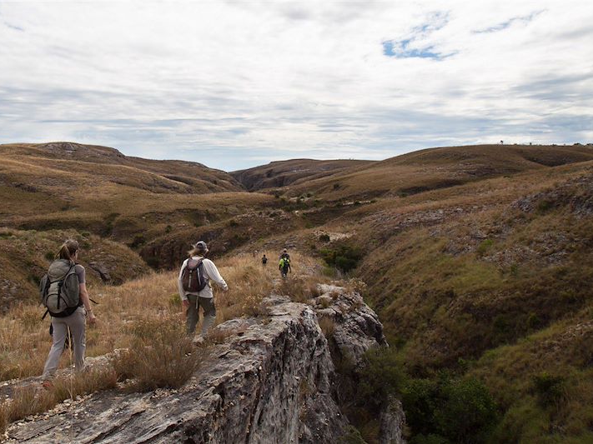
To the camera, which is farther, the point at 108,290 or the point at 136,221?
the point at 136,221

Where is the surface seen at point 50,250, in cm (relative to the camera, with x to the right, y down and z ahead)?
(-1701, 197, 2604)

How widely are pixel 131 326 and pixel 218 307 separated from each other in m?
2.33

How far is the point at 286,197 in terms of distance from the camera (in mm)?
74540

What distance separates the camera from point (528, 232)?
23.4 m

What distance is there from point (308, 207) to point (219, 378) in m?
55.5

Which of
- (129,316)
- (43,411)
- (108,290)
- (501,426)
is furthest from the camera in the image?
(108,290)

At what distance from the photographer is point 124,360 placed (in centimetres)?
622

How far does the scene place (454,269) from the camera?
2394 centimetres

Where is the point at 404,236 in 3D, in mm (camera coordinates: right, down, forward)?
(9478, 1259, 33809)

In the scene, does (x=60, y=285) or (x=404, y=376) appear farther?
(x=404, y=376)

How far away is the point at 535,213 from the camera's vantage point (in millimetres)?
25331

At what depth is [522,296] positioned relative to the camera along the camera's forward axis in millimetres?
19056

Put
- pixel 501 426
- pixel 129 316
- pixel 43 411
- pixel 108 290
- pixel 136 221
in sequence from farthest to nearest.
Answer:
1. pixel 136 221
2. pixel 108 290
3. pixel 501 426
4. pixel 129 316
5. pixel 43 411

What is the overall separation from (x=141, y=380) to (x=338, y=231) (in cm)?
3749

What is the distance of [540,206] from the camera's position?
25.4m

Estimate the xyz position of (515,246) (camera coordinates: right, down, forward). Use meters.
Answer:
(12.97, 1.44, 22.89)

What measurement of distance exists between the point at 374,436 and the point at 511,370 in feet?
26.6

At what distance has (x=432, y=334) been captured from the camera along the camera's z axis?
2026 cm

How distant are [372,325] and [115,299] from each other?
9.86 meters

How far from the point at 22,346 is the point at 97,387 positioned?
4.27 metres

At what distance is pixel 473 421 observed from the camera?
14.9m

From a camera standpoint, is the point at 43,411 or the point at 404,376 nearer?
the point at 43,411
